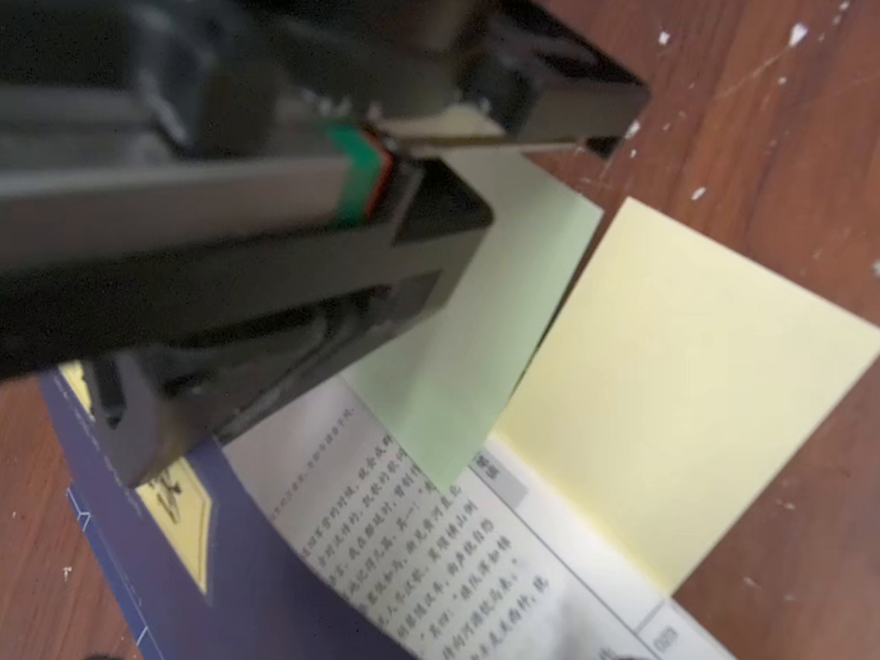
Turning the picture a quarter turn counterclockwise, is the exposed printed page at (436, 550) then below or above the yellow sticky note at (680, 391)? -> below
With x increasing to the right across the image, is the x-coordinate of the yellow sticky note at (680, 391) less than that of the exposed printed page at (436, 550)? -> no
